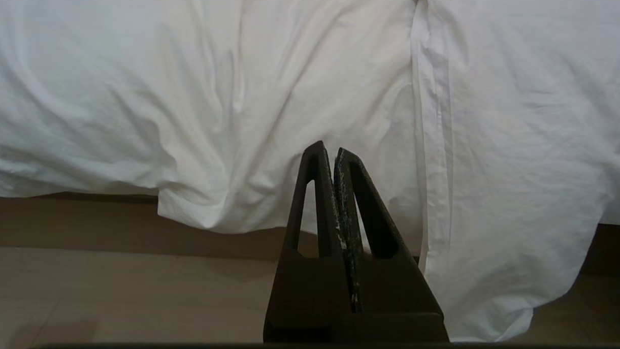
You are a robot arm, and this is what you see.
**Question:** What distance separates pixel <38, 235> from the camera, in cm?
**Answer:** 80.8 cm

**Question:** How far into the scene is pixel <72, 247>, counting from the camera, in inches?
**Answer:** 32.9 in

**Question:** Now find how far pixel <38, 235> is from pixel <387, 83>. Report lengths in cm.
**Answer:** 90.1 cm

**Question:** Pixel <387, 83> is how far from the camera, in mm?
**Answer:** 412 mm

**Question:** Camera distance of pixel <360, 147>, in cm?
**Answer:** 40.8 cm

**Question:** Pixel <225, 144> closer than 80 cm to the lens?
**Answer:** Yes

